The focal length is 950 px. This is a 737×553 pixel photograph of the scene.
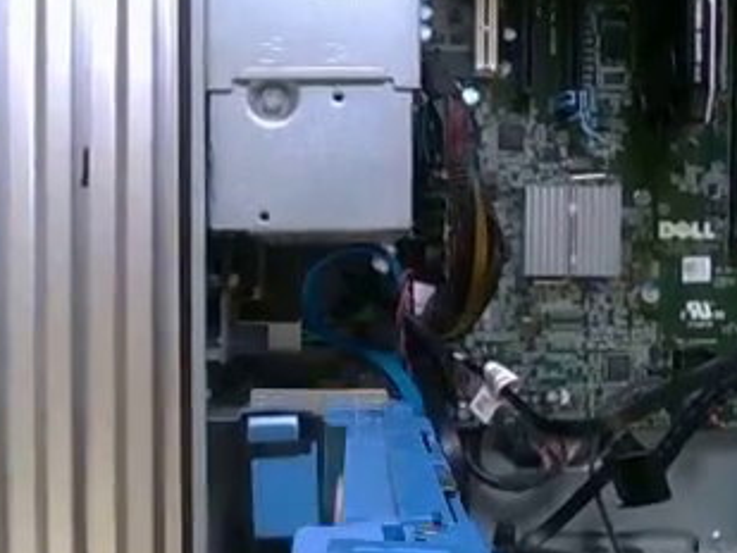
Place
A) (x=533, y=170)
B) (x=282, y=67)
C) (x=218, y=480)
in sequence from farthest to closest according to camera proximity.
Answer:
(x=533, y=170) > (x=218, y=480) > (x=282, y=67)

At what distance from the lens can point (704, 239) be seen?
0.445 metres

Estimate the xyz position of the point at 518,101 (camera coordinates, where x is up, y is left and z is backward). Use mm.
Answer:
(79, -67, -438)

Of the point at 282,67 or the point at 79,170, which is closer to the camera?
the point at 282,67

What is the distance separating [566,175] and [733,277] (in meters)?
0.091

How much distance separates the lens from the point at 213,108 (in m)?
0.289

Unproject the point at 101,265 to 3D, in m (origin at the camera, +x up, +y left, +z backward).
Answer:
(0.005, 0.130, -0.452)

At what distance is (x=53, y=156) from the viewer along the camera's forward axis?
45.2 centimetres

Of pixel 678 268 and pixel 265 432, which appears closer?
pixel 265 432

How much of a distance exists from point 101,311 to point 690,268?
10.95 inches

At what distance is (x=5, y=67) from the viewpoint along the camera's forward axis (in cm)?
45.1

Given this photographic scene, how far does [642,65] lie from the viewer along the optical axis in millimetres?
440

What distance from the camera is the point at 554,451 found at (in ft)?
1.424

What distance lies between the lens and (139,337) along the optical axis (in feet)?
1.482

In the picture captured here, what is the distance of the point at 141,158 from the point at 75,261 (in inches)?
2.34

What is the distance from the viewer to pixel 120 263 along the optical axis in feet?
1.485

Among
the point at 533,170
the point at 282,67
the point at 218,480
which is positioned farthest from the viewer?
the point at 533,170

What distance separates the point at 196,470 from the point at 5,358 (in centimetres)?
20.8

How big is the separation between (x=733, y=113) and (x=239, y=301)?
253 millimetres

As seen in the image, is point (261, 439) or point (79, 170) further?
point (79, 170)

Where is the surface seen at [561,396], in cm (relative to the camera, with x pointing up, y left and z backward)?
(-5.6, -8.9, -43.9)

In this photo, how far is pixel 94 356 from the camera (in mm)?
450

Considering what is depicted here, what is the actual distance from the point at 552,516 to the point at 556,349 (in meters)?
0.077
